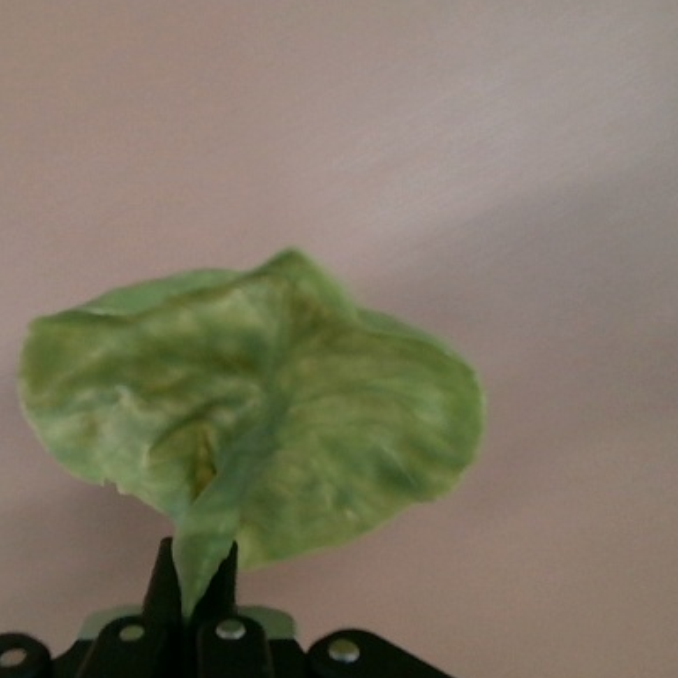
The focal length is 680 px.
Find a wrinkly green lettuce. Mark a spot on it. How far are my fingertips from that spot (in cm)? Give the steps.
Where the fingertips would meet: at (198, 573), depth ≈ 16.4 cm
Wrinkly green lettuce: at (268, 411), depth ≈ 20.1 cm
Forward = object depth - fingertip depth = 20.1 - 16.4 = 3.7 cm
Right of the fingertips ≈ 1.8 cm
Down from the fingertips ≈ -3.4 cm
Straight-line distance = sqrt(forward^2 + right^2 + down^2) = sqrt(3.7^2 + 1.8^2 + (-3.4)^2) = 5.3 cm
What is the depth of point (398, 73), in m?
0.26
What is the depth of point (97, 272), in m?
0.28
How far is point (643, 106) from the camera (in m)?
0.25
